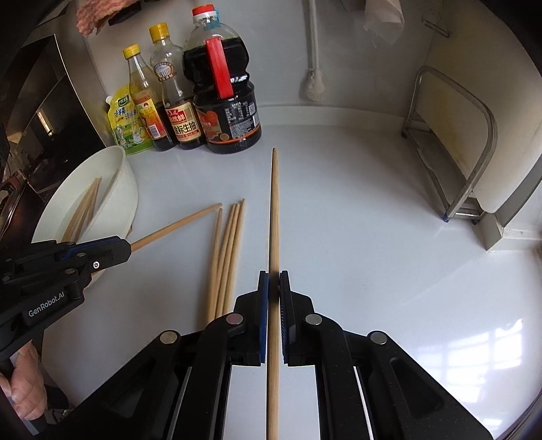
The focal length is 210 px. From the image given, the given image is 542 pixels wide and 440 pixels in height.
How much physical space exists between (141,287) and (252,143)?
11.13 inches

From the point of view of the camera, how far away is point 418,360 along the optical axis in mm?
140

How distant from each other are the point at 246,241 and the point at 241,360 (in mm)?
179

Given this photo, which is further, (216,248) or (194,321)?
(216,248)

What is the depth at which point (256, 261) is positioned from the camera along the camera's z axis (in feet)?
0.733

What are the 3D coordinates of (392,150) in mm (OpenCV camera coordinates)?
(214, -142, 308)

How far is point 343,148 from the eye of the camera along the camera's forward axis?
1.040ft

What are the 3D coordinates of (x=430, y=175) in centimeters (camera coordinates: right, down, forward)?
(24.9, -8.6, 24.9)

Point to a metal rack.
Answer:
(474, 162)

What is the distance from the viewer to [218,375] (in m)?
0.048

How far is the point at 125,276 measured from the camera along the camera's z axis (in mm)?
227

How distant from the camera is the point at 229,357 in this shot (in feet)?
0.207

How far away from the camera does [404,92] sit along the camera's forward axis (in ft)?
0.876

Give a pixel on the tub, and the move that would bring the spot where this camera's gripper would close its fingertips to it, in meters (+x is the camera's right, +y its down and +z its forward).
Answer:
(125, 189), offset (-0.212, -0.095, 0.113)

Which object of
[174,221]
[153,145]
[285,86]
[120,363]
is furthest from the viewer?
[153,145]

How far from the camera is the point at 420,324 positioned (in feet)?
0.528

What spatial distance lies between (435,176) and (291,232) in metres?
0.243

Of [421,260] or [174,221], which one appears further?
[174,221]

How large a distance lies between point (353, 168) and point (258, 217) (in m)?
0.161
